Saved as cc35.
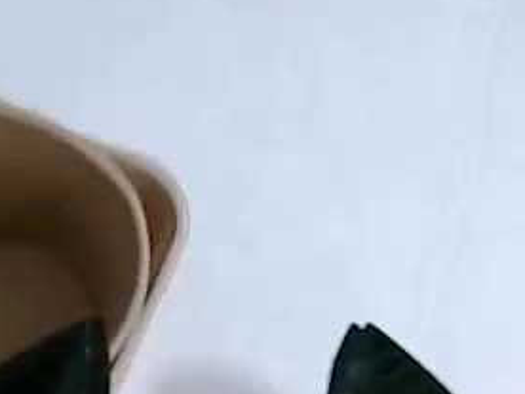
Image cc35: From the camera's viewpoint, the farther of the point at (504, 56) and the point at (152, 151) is the point at (504, 56).
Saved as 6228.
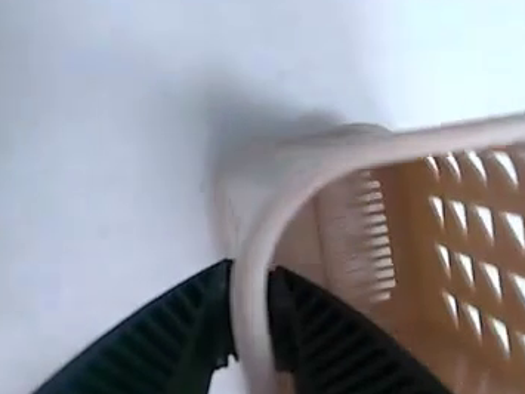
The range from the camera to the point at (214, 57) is 0.25 m.
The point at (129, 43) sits 0.24 m from the camera.
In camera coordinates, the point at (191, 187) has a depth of 0.25 m.
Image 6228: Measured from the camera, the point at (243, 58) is 0.25 m away.
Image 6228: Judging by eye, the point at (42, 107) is 0.23 m from the camera.
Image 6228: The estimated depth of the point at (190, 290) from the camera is 0.13 m.
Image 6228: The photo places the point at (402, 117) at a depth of 0.28 m.
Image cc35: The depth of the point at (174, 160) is 0.37 m.
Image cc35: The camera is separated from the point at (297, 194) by 0.38 m.
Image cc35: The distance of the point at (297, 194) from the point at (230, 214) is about 0.03 m.
